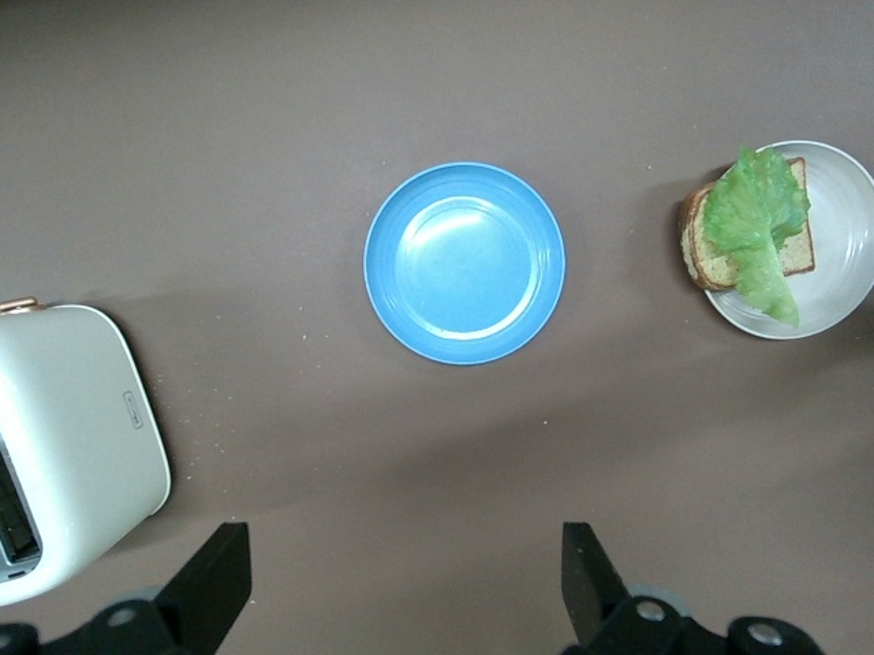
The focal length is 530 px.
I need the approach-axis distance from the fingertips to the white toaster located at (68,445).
For the fingertips to be even with the white toaster located at (68,445), the arm must advance 25.0 centimeters.

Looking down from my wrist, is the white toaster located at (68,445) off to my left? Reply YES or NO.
YES.

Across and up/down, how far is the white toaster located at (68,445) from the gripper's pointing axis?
Aligning the claw with the white toaster located at (68,445) in the gripper frame takes 28.7 centimeters left and 4.9 centimeters down.

